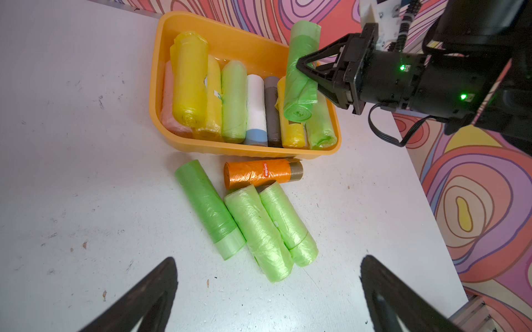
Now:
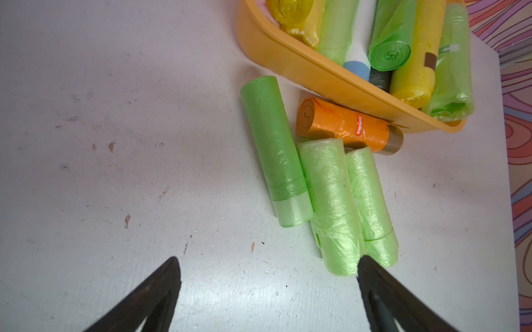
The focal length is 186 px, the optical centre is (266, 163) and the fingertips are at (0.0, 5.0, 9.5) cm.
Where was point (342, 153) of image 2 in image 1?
[254, 195]
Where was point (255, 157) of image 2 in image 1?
[197, 215]
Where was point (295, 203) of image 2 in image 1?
[228, 240]
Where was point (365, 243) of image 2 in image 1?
[290, 251]
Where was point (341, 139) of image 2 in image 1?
[252, 185]
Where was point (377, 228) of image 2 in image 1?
[294, 237]
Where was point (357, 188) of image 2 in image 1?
[274, 213]
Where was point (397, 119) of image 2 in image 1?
[293, 156]
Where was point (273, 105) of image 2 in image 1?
[197, 179]
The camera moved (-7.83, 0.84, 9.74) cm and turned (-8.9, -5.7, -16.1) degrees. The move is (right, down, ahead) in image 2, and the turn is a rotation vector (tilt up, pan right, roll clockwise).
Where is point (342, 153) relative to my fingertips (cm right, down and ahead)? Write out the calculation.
Match in image 1: (254, 195)
Lens distortion: small
Corrected for the turn = (254, 195) rotated by (8.9, 5.7, 16.1) degrees = (268, 164)
Disparity in x = 268 - 342 = -74 px
Pixels from centre = 268 - 266 = 2 px
Depth = (focal length * move right - pixels from centre * move ahead) / disparity = (186 * (-7.83) - 2 * 9.74) / (-74) = (-1456.38 - 19.48) / (-74) = -1475.86 / (-74) = 19.9 cm
Right of the camera: about 8.1 cm
Down from the camera: about -0.9 cm
From the fingertips = (right, down, depth) - fingertips = (8.1, -0.9, 19.9) - (0.0, 5.0, 9.5) = (8.1, -5.9, 10.4) cm
Would the fingertips close on that exact spot? no
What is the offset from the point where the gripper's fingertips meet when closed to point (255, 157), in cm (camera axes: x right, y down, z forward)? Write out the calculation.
Match in image 1: (197, 215)
Lens distortion: small
Corrected for the turn = (197, 215) rotated by (8.9, 5.7, 16.1) degrees = (211, 167)
Disparity in x = 211 - 255 = -44 px
Pixels from centre = 211 - 266 = -55 px
Depth = (focal length * move right - pixels from centre * move ahead) / disparity = (186 * (-7.83) - (-55) * 9.74) / (-44) = (-1456.38 - (-535.7)) / (-44) = -920.68 / (-44) = 20.9 cm
Right of the camera = (x - centre x) * depth / focal length = (255 - 266) * 20.9 / 186 = -1.2 cm
Down from the camera = (y - centre y) * depth / focal length = (157 - 163) * 20.9 / 186 = -0.7 cm
From the fingertips = (right, down, depth) - fingertips = (-1.2, -0.7, 20.9) - (0.0, 5.0, 9.5) = (-1.2, -5.7, 11.4) cm
Would the fingertips close on that exact spot? no
